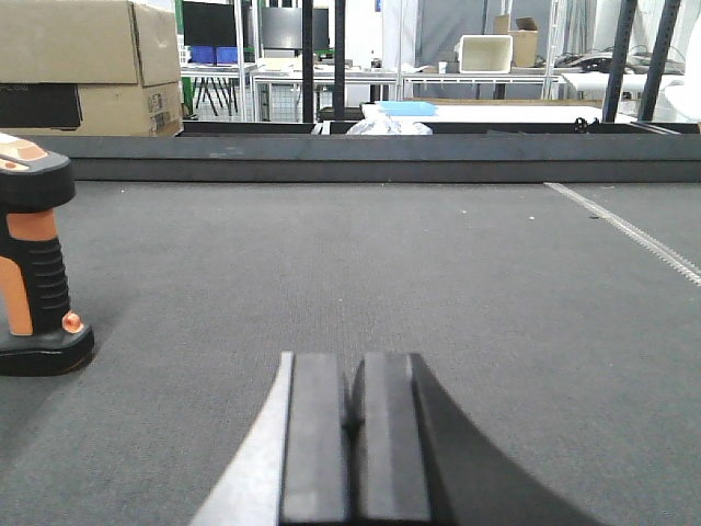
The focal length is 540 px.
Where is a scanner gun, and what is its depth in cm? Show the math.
Pixel: (38, 275)
Opposite edges: (47, 150), (47, 375)
Size in pixels = 375 − 150 = 225 px
Actual size ≈ 16.2 cm
Distance = focal length × actual size / size in pixels = 540 × 16.2 / 225 = 38.9 cm
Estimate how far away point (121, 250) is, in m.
0.639
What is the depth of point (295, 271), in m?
0.583
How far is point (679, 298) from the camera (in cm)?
52.8
